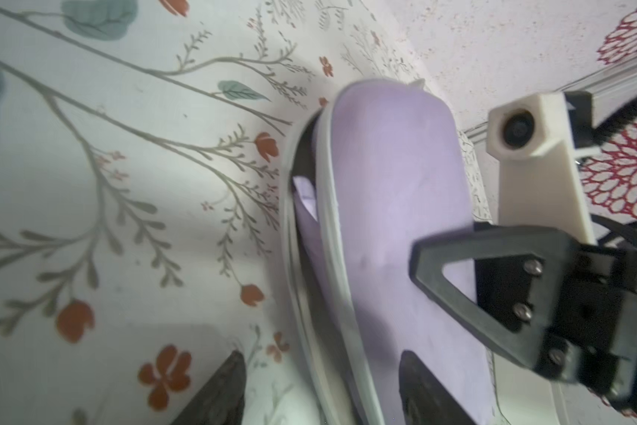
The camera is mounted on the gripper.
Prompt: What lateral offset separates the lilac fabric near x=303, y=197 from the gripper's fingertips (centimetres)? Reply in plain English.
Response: The sideways correction needed to align the end effector with the lilac fabric near x=303, y=197 is 1.1 cm to the left.

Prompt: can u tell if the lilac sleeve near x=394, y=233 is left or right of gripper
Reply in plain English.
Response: Horizontally, the lilac sleeve near x=394, y=233 is offset from the gripper to the right.

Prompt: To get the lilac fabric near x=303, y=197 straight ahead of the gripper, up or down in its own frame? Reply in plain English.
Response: In the end effector's frame, pointing straight at the lilac fabric near x=303, y=197 requires the gripper to move up.

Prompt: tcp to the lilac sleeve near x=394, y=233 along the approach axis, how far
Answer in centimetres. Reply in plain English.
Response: The forward distance from the fingertips along the approach axis to the lilac sleeve near x=394, y=233 is 2.8 cm.

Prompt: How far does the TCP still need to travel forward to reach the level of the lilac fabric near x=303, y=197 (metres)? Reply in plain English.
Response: The fingertips would draw even with the lilac fabric near x=303, y=197 after a forward move of 0.039 m.

